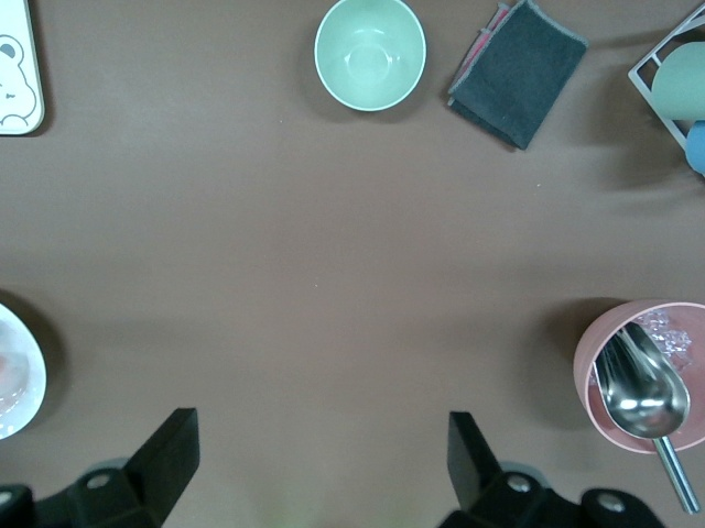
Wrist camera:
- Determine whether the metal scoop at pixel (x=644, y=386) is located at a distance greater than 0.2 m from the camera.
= yes
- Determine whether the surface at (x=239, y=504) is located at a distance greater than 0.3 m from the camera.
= yes
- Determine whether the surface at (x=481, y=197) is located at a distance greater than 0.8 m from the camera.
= no
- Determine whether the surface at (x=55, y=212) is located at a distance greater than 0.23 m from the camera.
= yes
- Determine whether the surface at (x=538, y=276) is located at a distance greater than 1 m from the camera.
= no
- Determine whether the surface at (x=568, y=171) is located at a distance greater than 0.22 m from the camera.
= yes
